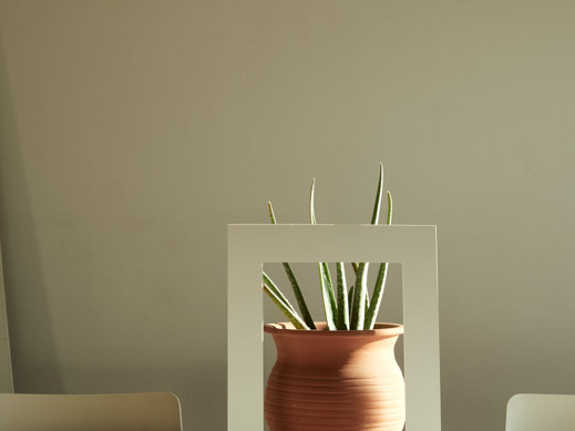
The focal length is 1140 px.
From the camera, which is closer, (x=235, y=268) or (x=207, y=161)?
(x=235, y=268)

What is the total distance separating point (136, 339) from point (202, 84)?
74 cm

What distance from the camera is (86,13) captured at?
10.6ft

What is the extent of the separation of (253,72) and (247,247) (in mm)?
1401

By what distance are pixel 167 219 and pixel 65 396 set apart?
75 centimetres

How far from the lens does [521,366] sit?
10.3ft

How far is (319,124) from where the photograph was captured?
10.4 feet

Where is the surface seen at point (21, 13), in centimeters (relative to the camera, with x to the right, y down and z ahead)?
(-74, -56, 323)

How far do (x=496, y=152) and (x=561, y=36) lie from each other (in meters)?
0.36

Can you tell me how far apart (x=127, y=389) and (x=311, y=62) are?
1.05m

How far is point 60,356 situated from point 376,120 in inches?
43.4

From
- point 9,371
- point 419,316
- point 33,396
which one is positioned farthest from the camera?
point 9,371

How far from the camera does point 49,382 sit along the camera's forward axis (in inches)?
128

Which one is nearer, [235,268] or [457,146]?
[235,268]

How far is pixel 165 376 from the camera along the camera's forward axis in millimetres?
3218

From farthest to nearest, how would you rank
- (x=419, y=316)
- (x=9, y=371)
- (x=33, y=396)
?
(x=9, y=371)
(x=33, y=396)
(x=419, y=316)

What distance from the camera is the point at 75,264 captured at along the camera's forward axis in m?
3.23

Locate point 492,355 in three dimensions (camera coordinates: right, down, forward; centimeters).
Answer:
(57, 39, 314)

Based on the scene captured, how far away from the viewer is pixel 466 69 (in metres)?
3.14

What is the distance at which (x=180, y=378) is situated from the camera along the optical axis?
3.22 meters

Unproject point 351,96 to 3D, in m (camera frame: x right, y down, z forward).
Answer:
(0.18, -0.33, 3.17)

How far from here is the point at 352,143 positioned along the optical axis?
317cm

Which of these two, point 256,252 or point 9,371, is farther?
point 9,371
